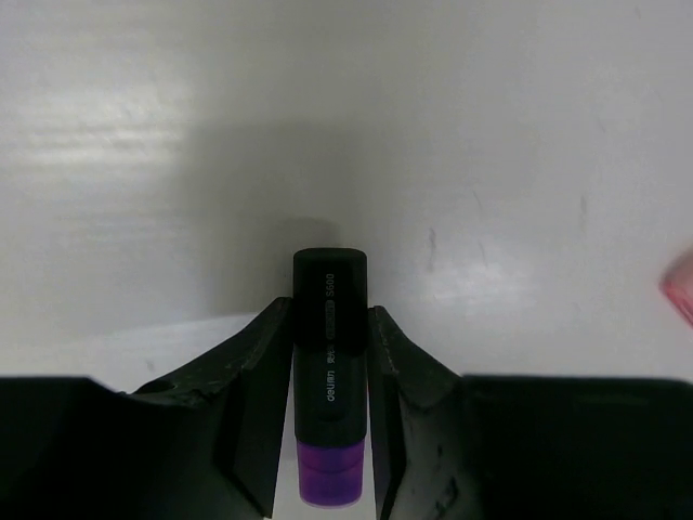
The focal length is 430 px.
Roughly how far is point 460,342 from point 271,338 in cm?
10.5

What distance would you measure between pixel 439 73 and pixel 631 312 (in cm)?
15.0

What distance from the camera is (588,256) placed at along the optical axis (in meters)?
0.181

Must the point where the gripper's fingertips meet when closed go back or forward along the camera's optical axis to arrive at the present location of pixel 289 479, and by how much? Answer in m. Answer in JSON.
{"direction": "forward", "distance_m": 0.042}

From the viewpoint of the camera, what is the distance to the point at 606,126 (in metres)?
0.158

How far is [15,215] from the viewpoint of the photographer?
0.125 meters

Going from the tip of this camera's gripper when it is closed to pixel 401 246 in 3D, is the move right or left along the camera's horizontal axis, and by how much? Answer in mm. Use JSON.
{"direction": "right", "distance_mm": 26}

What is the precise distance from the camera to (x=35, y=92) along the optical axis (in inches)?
4.49

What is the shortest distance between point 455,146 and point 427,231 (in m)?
0.032

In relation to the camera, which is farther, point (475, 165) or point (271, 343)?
point (475, 165)

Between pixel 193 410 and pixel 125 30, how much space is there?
10.9 cm

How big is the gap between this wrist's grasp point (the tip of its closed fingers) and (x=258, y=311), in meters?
0.027

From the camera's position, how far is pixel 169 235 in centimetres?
13.7

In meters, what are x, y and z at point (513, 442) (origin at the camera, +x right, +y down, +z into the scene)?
(0.012, 0.013, 0.031)

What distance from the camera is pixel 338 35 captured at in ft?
0.412

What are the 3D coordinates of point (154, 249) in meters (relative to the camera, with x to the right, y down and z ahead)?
(-0.063, -0.005, 0.138)

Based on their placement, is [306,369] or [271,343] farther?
[306,369]

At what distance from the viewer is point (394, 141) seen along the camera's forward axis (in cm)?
14.2

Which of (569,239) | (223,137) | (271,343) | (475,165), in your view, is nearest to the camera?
(271,343)

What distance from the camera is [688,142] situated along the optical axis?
170 mm

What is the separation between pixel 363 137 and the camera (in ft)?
0.457

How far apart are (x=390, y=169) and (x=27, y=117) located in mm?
107

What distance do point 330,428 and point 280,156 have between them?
0.092 meters

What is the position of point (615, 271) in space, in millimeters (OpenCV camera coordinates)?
(120, 3, 188)

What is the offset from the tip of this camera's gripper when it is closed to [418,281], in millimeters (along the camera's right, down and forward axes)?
(34, -10, 17)

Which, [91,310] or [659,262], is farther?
[659,262]

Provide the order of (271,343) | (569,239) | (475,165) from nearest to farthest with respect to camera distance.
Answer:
(271,343)
(475,165)
(569,239)
